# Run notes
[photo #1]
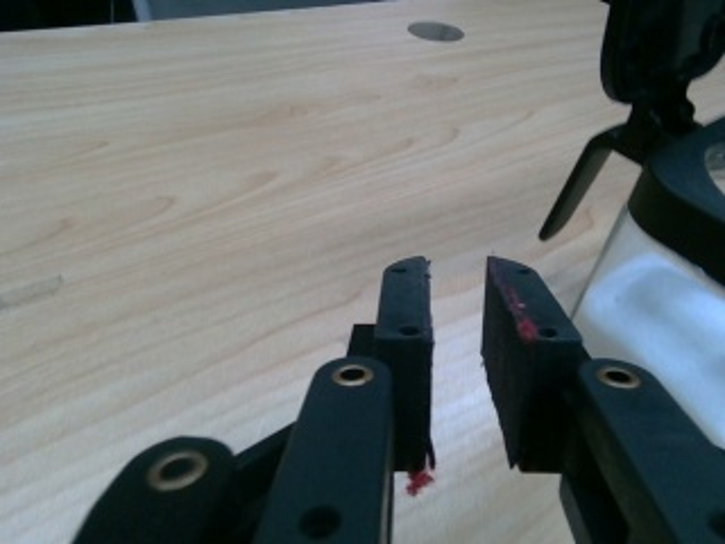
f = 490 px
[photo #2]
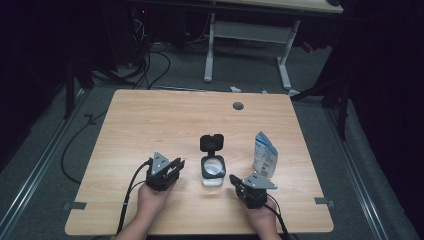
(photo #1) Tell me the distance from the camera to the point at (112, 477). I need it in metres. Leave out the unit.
0.145
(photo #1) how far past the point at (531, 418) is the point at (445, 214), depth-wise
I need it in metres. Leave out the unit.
0.161
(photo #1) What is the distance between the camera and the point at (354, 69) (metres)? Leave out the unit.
0.354
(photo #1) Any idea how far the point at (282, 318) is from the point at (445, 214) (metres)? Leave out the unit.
0.097
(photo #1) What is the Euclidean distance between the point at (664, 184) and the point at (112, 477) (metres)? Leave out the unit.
0.169
